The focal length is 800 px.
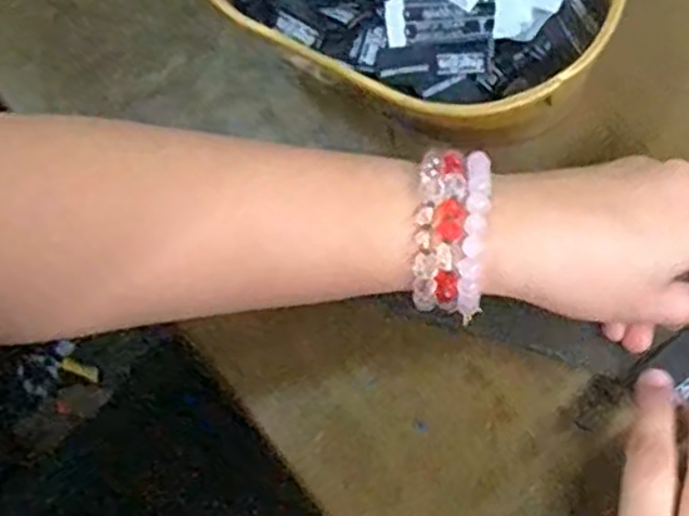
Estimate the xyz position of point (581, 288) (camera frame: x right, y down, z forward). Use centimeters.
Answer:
(8.9, 1.2, 29.0)

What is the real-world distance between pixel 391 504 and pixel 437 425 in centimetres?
3.9

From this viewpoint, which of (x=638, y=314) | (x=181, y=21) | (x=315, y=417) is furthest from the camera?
(x=181, y=21)

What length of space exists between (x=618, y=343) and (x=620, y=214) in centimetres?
7.4

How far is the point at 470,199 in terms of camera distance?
0.915 feet

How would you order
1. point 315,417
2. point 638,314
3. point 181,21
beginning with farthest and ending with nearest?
point 181,21, point 315,417, point 638,314

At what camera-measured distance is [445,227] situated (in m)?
0.279

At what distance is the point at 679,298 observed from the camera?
0.296m

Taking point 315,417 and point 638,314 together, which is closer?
point 638,314

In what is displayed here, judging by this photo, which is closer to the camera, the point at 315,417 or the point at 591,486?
the point at 591,486

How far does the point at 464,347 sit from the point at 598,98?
12.8 cm

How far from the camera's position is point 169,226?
0.936 feet

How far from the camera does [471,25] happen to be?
341 millimetres

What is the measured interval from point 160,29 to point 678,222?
272mm

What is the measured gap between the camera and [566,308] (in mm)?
298

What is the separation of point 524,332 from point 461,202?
0.089 m

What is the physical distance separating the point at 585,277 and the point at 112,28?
27.4cm

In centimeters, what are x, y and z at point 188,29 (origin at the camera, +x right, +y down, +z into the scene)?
(-7.0, -11.0, 42.0)

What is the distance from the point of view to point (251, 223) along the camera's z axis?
0.289 meters

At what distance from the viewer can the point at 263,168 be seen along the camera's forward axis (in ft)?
0.960

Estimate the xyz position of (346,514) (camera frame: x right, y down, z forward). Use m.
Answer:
(0.003, 0.111, 0.353)

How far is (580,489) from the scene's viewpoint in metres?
0.324
